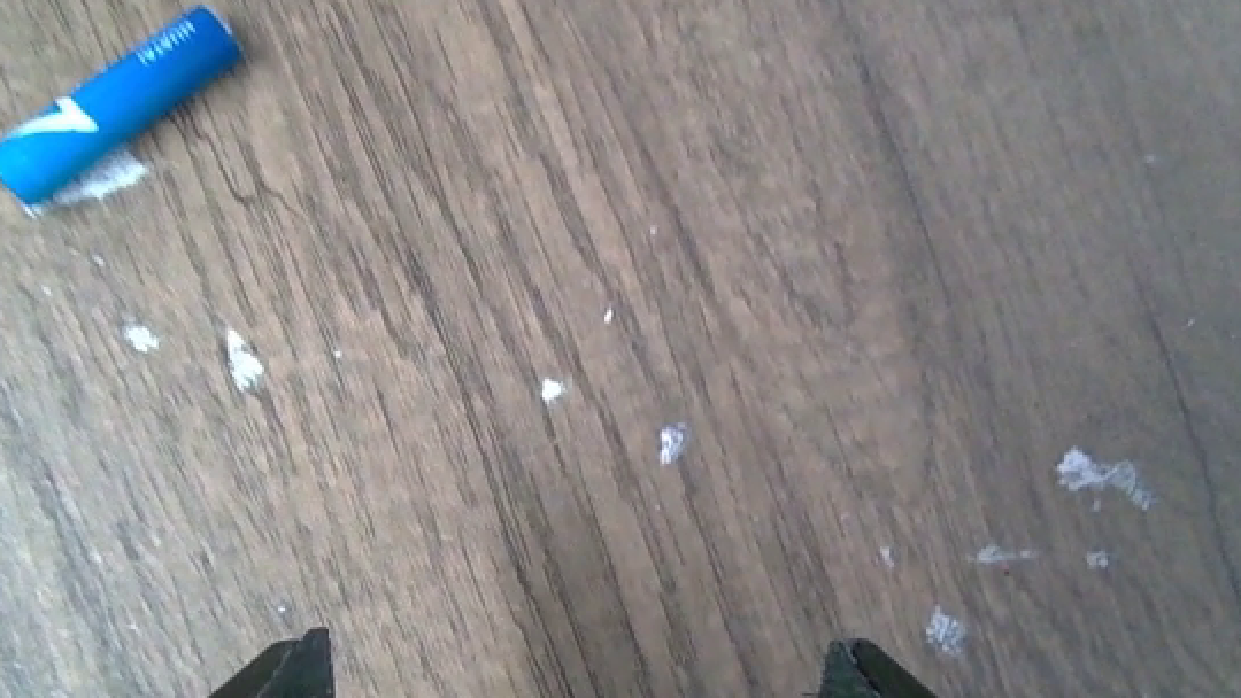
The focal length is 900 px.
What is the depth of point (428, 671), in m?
0.148
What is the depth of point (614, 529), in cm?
15.8
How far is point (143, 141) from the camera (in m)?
0.152
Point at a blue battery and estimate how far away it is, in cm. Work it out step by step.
Location: (40, 154)
Endpoints: (4, 183), (224, 25)
Apparent size = sqrt((224 - 4)**2 + (183 - 25)**2) = 271 px
Actual size ~ 4.3 cm
Depth = focal length * actual size / apparent size = 900 * 4.3 / 271 = 14.3 cm
